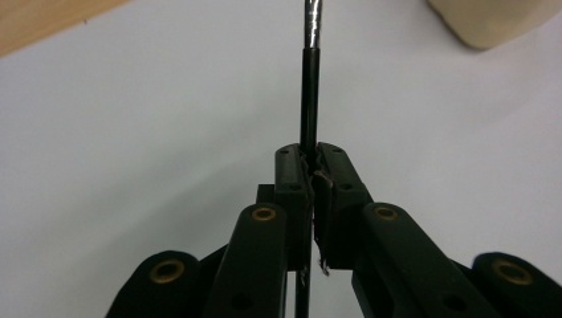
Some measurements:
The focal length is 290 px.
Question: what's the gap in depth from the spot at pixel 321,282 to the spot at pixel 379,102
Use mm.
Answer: ~40 mm

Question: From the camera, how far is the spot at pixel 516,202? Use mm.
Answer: ~195 mm

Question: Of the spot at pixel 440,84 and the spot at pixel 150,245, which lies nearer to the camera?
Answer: The spot at pixel 150,245

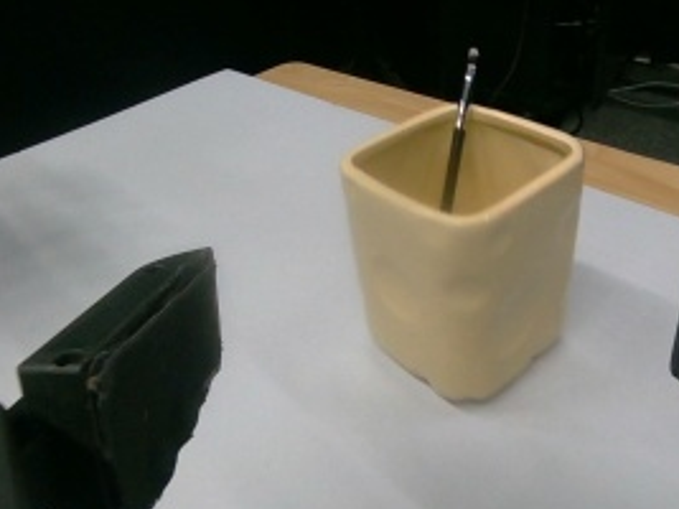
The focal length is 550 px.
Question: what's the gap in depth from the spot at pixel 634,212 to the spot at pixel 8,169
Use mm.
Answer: ~192 mm

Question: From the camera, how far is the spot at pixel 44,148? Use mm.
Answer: ~571 mm

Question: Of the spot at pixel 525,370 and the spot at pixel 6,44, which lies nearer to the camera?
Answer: The spot at pixel 525,370

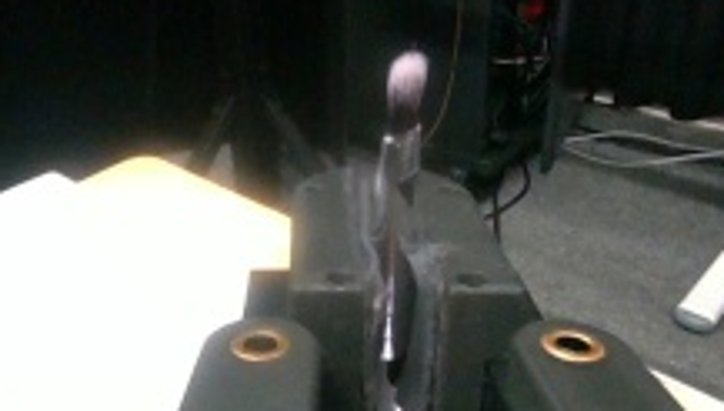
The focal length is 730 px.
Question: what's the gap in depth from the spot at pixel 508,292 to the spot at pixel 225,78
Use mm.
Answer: ~1549 mm

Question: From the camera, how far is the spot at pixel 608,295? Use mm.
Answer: ~1464 mm

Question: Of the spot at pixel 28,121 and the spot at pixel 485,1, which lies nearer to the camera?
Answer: The spot at pixel 28,121

